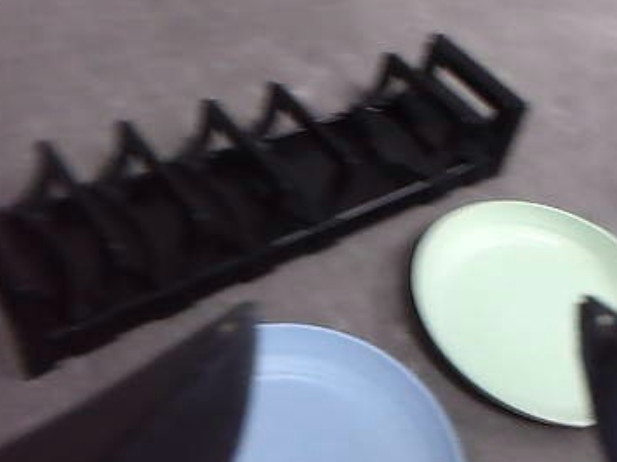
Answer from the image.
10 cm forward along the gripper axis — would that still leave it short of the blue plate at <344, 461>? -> Yep.
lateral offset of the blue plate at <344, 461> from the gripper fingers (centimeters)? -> 4.2 cm to the left.
